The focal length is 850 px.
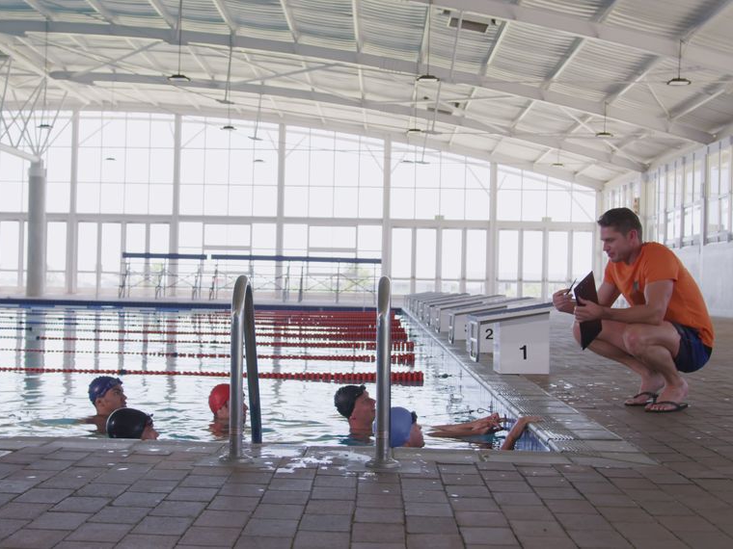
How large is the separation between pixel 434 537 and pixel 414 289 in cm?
2468

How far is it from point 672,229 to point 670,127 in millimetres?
4017

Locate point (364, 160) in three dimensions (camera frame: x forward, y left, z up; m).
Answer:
(25.86, 0.08, 3.45)

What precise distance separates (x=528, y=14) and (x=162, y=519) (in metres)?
11.6

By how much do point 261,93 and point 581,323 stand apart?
653 inches

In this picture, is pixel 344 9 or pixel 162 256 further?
pixel 162 256

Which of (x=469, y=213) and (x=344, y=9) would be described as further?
(x=469, y=213)

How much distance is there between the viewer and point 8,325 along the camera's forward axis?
1350 centimetres

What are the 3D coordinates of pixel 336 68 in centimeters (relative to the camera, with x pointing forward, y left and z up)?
(1837, 66, 443)

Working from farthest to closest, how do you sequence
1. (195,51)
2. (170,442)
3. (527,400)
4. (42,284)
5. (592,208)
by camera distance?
1. (592,208)
2. (42,284)
3. (195,51)
4. (527,400)
5. (170,442)

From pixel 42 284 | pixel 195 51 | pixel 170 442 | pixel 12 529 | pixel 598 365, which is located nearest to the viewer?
pixel 12 529

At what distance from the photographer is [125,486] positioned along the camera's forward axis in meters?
2.63

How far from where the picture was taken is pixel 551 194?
26669 millimetres

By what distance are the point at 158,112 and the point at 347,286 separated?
7649 mm

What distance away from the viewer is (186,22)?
16.4m

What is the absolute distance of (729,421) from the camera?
13.5ft

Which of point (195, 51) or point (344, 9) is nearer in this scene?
point (344, 9)

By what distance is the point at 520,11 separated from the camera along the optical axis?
1255 cm

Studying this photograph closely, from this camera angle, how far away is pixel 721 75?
50.2 ft

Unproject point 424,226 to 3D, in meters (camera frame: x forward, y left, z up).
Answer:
(26.36, -1.78, 1.46)

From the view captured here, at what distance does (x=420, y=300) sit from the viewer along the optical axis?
1517 centimetres

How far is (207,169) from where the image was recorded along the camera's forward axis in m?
25.7

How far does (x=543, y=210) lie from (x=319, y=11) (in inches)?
536
